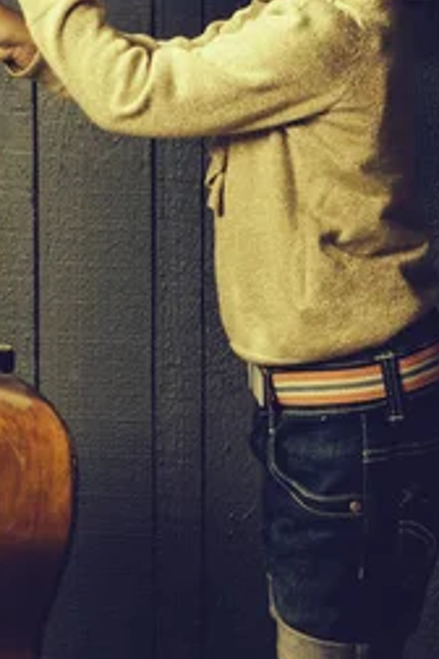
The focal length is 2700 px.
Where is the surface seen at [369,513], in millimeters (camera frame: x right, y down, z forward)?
(204, 251, 3673)

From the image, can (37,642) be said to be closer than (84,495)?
Yes

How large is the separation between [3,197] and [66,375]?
30 cm

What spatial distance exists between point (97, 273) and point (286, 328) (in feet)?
2.40

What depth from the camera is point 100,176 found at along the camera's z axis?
428cm

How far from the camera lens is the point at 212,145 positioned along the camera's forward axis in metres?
3.71

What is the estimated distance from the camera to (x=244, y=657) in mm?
4443

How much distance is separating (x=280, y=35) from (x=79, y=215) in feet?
2.82

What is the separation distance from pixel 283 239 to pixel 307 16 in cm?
30

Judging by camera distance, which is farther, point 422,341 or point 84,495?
point 84,495

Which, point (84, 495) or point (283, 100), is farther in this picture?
point (84, 495)

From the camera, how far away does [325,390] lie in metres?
3.67

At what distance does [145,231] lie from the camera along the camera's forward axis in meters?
4.28

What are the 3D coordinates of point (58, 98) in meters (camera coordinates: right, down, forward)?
(-0.25, -0.37, 4.27)

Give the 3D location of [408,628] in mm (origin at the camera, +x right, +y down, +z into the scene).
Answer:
(266, 420, 3787)

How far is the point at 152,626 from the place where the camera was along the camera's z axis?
444cm

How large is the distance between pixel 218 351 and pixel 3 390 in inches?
26.7

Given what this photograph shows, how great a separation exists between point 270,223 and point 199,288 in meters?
0.68

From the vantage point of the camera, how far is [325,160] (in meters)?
3.59

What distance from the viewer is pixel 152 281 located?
430 centimetres

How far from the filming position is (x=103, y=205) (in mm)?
4287
